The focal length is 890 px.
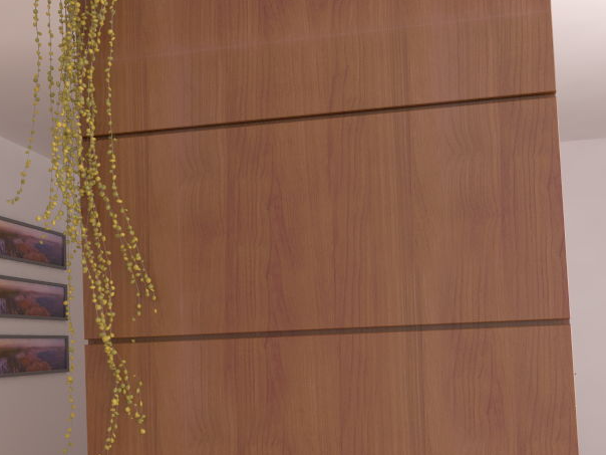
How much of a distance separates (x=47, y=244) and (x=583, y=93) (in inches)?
134

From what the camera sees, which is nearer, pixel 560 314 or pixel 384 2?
pixel 560 314

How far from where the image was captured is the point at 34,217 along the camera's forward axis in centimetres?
564

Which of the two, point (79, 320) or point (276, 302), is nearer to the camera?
point (276, 302)

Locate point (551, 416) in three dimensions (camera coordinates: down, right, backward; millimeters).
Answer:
(326, 428, -1547)

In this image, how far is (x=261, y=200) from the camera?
168 centimetres

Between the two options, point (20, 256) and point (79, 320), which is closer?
point (20, 256)

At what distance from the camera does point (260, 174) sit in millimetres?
1683

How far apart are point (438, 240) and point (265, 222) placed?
12.6 inches

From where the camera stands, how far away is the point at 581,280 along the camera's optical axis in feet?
20.1

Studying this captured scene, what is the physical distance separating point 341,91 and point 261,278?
14.8 inches

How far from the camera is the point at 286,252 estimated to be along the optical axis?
1.66 m

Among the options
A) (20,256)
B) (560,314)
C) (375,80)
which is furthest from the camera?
(20,256)

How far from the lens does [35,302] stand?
5.54m

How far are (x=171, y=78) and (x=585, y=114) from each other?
4.28 meters

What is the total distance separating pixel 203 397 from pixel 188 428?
7cm

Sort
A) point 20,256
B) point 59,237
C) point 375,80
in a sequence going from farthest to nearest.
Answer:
point 59,237 → point 20,256 → point 375,80

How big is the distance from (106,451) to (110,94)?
68 cm

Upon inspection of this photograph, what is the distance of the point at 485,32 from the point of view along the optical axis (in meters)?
1.65

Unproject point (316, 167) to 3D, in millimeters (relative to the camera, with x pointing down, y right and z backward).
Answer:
(-111, 24, -1667)

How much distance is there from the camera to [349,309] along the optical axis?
1.62 meters

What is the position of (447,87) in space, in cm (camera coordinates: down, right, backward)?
(-25, 26, -165)

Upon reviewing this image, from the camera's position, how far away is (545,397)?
1553 mm
